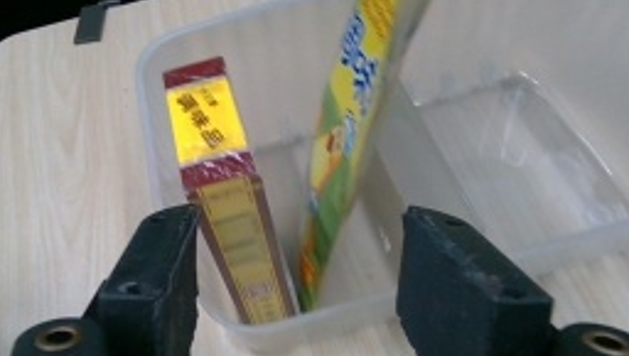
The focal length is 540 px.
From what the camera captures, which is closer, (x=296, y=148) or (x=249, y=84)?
(x=249, y=84)

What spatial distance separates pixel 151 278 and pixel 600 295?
25.1 centimetres

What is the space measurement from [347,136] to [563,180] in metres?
0.167

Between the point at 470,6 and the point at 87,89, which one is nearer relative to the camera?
the point at 470,6

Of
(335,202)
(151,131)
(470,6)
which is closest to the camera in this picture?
(335,202)

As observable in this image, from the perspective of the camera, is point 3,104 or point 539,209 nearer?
point 539,209

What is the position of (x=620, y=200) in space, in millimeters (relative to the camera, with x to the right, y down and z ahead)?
(155, 12, 294)

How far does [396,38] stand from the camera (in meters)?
0.133

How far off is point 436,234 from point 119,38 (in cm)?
37.3

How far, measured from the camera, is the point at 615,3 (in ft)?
0.921

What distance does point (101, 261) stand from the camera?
288mm

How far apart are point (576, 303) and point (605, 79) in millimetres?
119

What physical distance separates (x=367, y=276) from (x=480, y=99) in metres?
0.136

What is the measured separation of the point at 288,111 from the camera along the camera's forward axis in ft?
1.042

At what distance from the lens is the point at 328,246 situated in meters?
0.198

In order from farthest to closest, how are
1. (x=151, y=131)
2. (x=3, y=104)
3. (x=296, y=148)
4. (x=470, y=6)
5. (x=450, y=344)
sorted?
1. (x=3, y=104)
2. (x=296, y=148)
3. (x=470, y=6)
4. (x=151, y=131)
5. (x=450, y=344)

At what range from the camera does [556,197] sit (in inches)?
11.76

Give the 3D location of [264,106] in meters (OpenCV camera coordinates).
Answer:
(-0.030, -0.041, 0.309)

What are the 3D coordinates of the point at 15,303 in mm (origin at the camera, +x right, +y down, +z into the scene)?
(-166, 69, 275)

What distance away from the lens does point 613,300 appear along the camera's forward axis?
26.4cm

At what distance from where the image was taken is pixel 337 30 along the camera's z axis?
288 millimetres

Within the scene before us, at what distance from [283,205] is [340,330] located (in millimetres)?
85

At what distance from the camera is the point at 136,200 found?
31.2 cm
